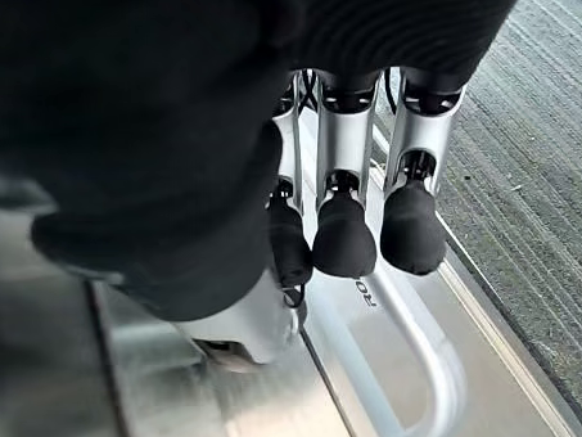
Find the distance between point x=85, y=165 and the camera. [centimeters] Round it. 5 cm
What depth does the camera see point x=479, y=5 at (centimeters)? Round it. 7 cm
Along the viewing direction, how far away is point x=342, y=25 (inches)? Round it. 3 in
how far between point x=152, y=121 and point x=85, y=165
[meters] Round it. 0.01 m
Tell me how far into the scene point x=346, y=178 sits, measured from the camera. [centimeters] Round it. 15 cm
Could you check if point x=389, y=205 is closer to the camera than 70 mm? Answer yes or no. no
